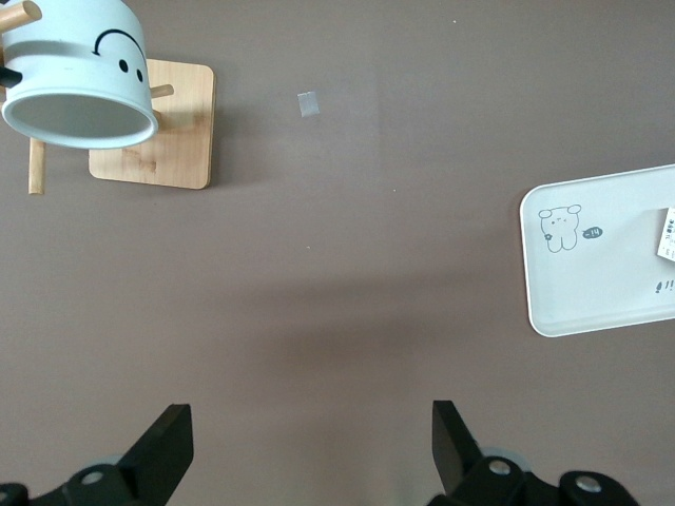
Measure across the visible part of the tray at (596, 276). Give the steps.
True span ≈ 21.8 cm
Edges: (592, 178), (615, 327)
Span in the image = sqrt((615 - 592)^2 + (327 - 178)^2) = 151 px
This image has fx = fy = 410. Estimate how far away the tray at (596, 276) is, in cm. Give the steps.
Depth = focal length * true span / span in the image = 410 * 21.8 / 151 = 59.2 cm
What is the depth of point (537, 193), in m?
0.558
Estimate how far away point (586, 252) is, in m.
0.571
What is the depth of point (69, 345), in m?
0.595
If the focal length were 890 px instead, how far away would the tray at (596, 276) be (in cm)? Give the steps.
Depth = focal length * true span / span in the image = 890 * 21.8 / 151 = 128.5 cm
